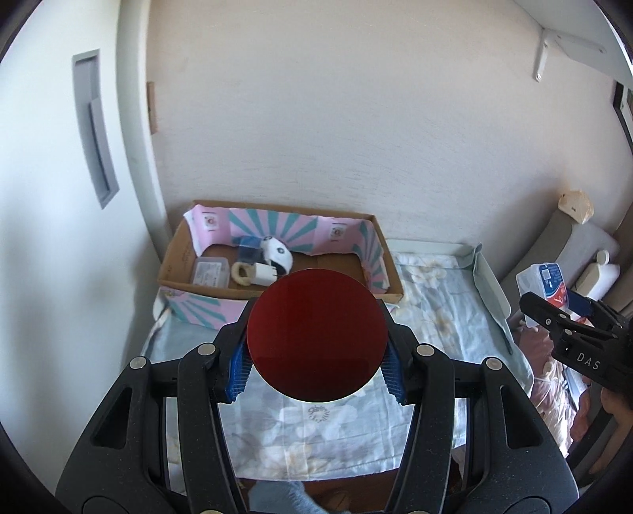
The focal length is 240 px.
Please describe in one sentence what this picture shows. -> A black two-fingered gripper is positioned at a round red object above a pale patterned cloth, with an open cardboard box of small items behind it and a second gripper and part of a person's hand at the right.
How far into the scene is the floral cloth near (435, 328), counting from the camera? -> 40.3 centimeters
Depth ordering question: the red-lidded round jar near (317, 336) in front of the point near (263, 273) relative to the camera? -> yes
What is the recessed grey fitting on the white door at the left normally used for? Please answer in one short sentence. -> It is normally used as a handle for opening and closing the door.
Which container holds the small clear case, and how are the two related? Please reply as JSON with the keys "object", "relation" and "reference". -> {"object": "small clear case", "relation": "in", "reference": "open cardboard box"}
